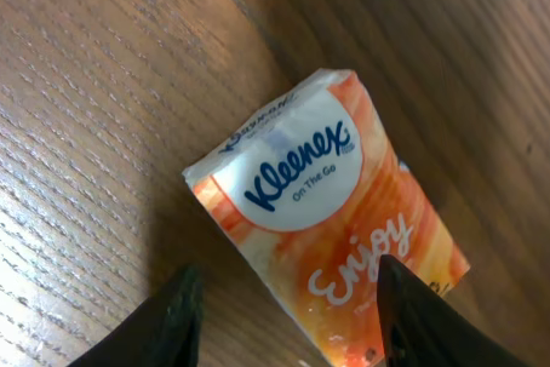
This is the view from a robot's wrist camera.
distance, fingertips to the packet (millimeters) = 25
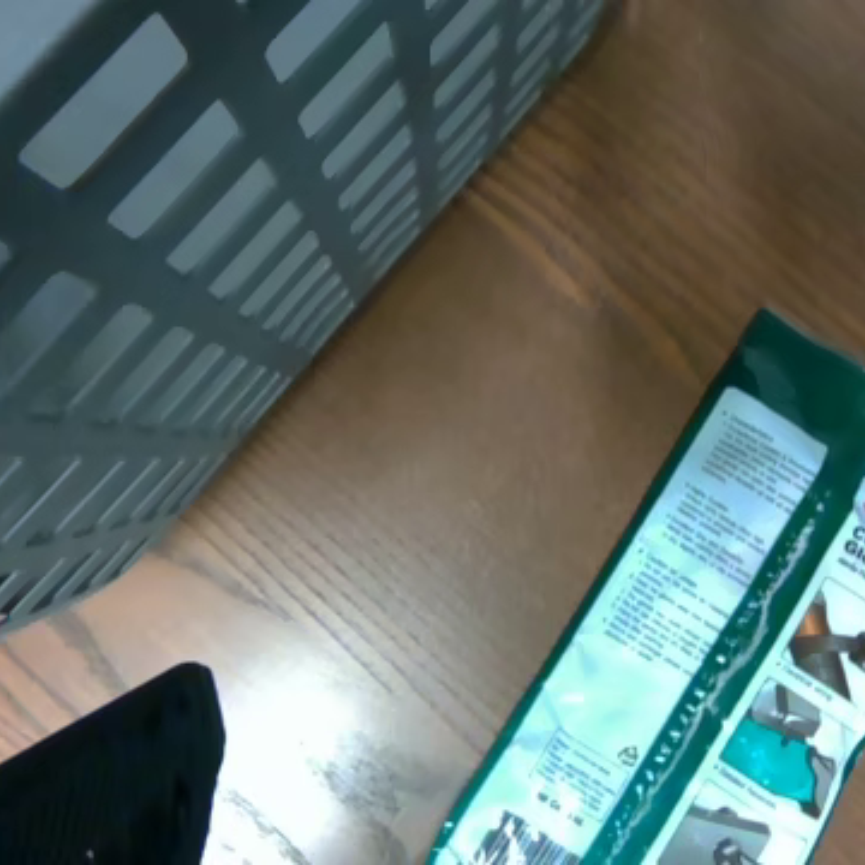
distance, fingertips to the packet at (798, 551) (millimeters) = 255
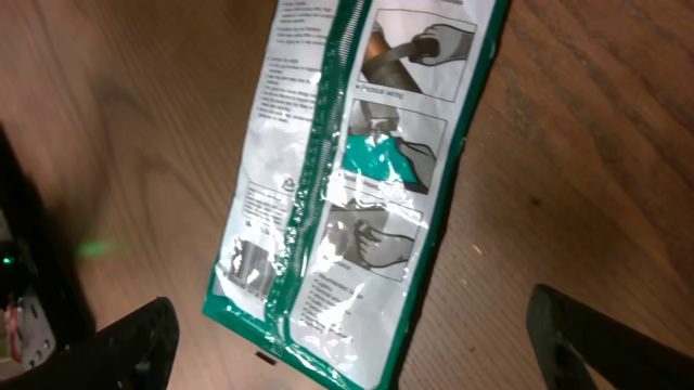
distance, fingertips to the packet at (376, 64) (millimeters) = 137
